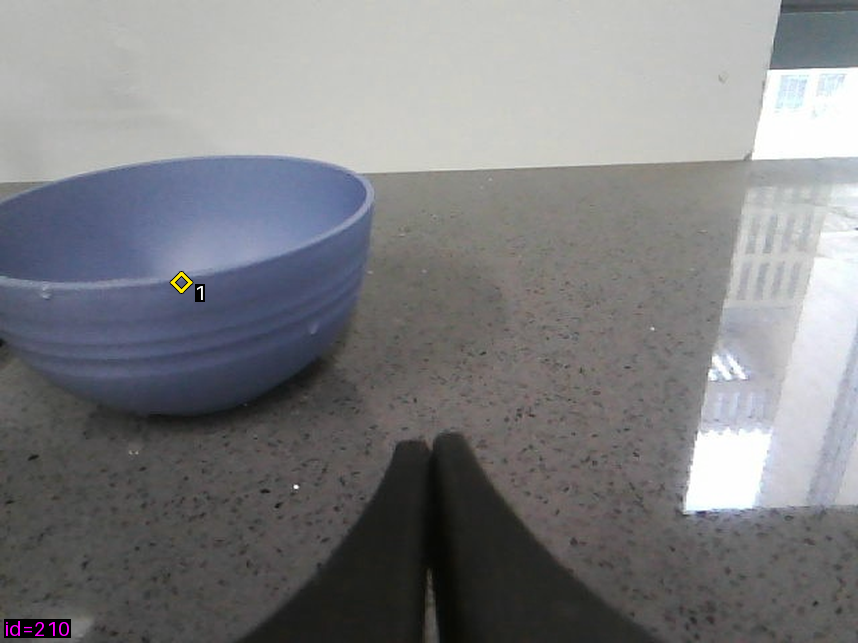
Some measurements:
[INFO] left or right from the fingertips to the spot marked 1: Left.
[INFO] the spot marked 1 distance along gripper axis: 8.2 cm.
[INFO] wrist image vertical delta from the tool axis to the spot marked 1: Up: 1.2 cm.
